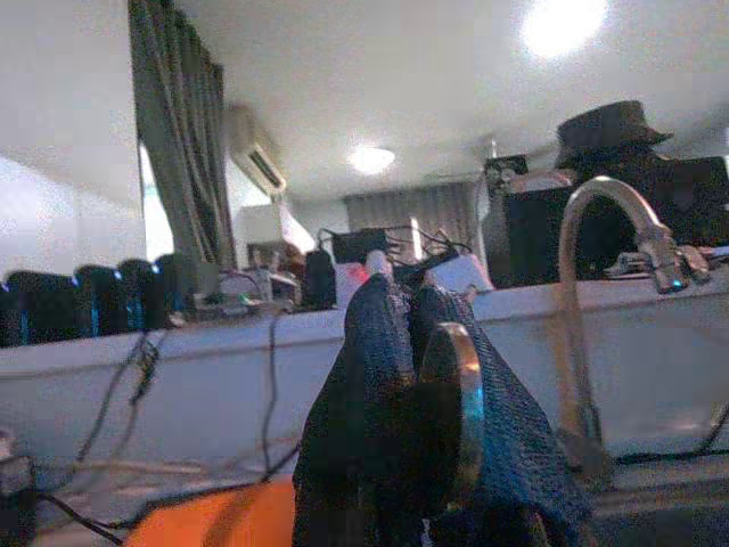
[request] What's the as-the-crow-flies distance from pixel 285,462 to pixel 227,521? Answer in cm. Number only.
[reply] 10.7
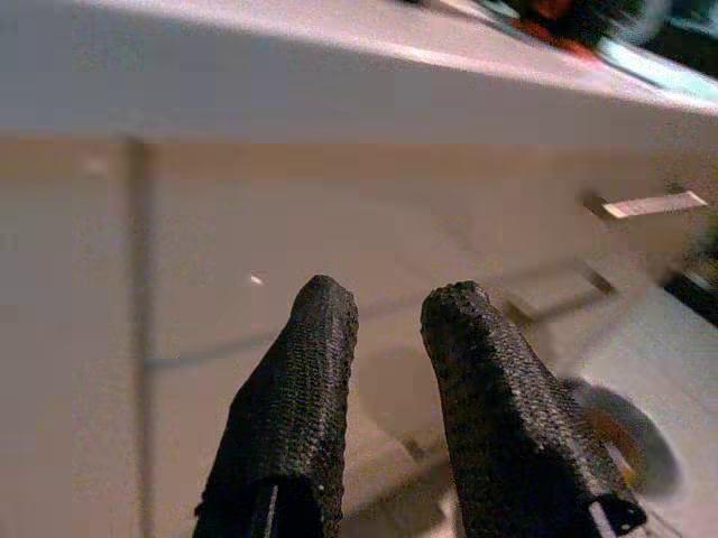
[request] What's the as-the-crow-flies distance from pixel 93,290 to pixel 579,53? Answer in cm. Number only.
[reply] 46.3
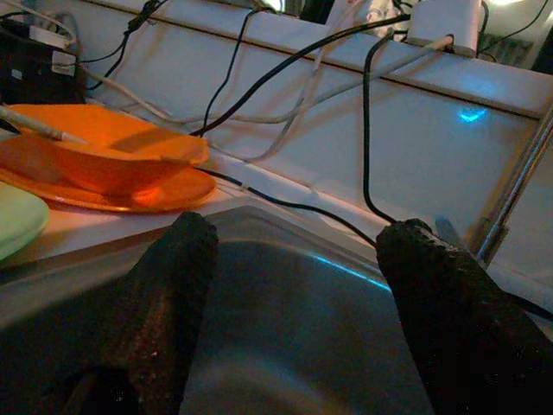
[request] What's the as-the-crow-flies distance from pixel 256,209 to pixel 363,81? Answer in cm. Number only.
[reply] 19.6
